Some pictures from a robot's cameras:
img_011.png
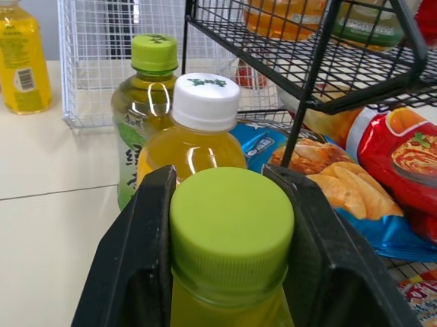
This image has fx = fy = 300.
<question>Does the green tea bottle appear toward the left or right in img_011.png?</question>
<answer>left</answer>
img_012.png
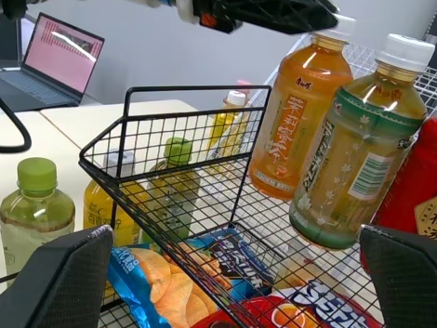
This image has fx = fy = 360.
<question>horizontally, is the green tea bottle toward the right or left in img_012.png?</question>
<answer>left</answer>
